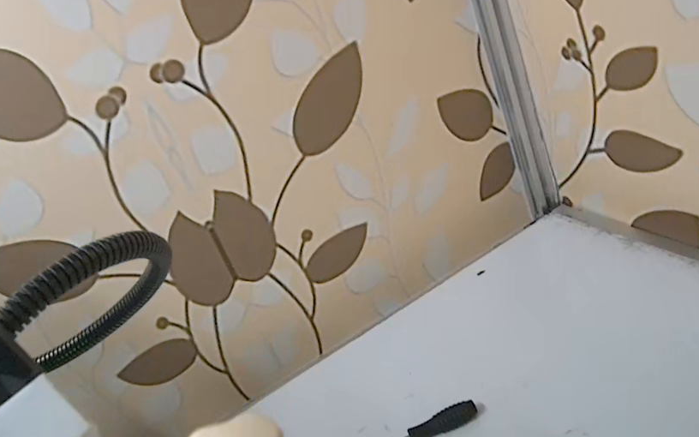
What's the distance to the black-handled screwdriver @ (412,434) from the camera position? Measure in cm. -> 61.4 centimetres
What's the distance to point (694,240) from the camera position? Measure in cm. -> 74.6 centimetres
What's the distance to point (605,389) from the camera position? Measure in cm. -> 59.8 centimetres
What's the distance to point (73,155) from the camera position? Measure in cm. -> 66.6 centimetres
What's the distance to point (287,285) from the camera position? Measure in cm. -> 82.8 centimetres
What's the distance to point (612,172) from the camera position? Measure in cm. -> 81.4 centimetres
